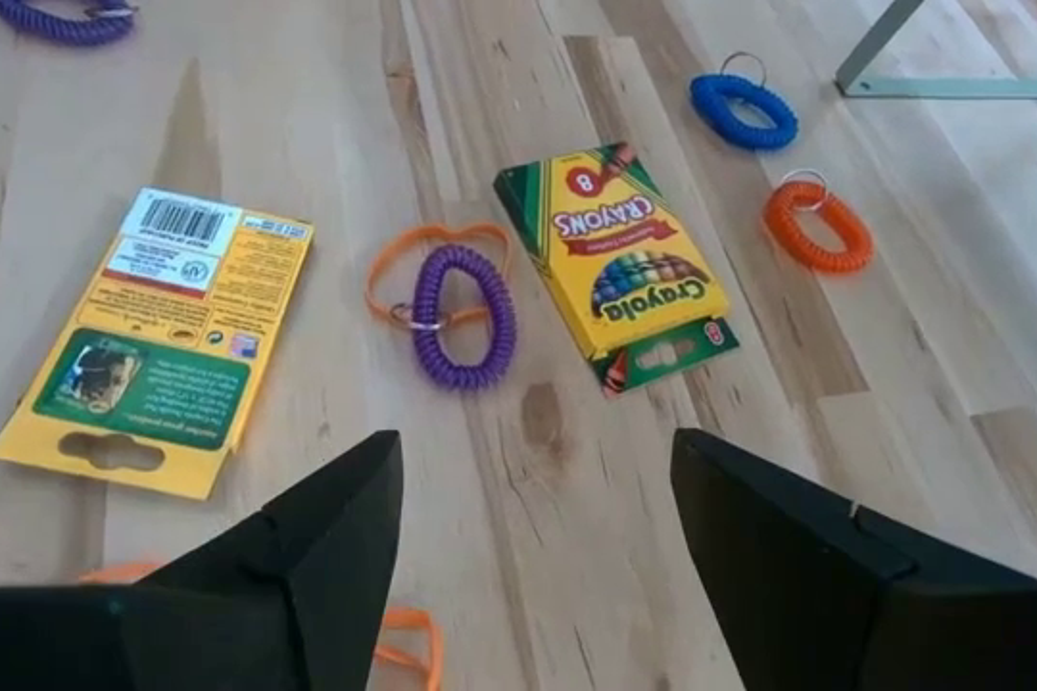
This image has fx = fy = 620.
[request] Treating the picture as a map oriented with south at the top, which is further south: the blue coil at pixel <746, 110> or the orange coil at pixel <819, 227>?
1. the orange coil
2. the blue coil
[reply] 2
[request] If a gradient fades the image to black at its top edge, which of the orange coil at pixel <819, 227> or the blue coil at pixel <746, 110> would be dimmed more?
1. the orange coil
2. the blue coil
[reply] 2
